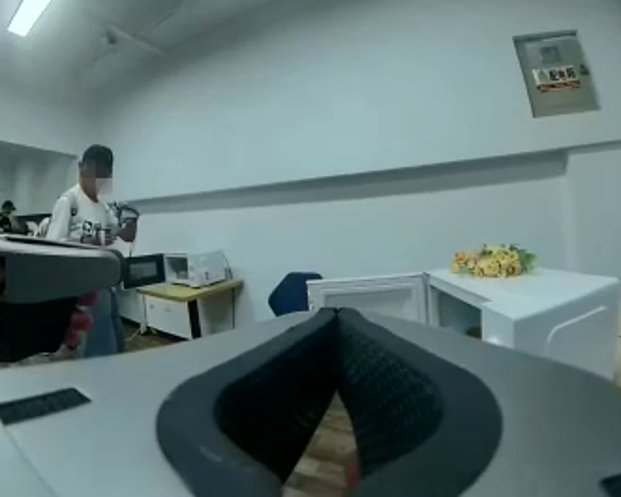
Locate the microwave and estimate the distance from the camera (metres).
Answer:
[541,308], 0.402 metres

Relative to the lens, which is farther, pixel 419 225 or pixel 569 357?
pixel 419 225

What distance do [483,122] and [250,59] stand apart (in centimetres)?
190.4

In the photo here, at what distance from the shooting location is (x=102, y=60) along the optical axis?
107.46 inches

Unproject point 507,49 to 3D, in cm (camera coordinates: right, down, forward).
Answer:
(122.4, -115.6, 120.4)

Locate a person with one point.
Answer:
(92, 222)

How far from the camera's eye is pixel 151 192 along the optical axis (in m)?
2.710

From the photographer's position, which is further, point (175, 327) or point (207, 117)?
point (175, 327)

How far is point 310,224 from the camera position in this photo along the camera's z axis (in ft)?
6.794

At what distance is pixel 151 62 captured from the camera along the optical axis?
8.690 ft

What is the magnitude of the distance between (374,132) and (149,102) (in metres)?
2.594

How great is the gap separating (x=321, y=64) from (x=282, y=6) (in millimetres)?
796

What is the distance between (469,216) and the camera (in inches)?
63.14

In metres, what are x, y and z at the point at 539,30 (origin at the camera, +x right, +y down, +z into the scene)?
(1.450, -1.272, 1.086)

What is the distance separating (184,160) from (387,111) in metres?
1.870

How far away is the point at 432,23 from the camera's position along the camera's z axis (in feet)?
4.477

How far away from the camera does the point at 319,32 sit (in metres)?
1.716

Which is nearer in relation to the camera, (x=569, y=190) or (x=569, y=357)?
(x=569, y=357)

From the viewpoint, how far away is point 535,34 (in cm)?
110.4
